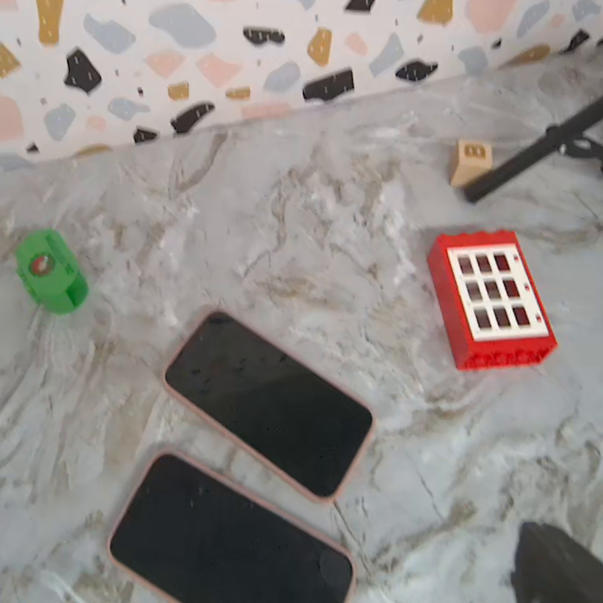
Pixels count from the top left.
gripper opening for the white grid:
5.4 cm
